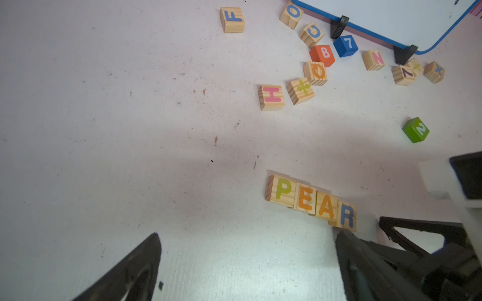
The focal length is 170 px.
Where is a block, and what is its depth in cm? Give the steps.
Position in the image: (231, 16)
Opposite edges: (221, 19), (244, 19)
Span in the image = 244 - 221 = 23 px
True span ~ 3.3 cm
Distance = focal length * true span / span in the image = 170 * 3.3 / 23 = 24.4 cm
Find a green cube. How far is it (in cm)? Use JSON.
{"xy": [415, 130], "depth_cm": 27.8}
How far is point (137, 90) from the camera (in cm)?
19.8
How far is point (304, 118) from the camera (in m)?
0.246
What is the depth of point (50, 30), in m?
0.190
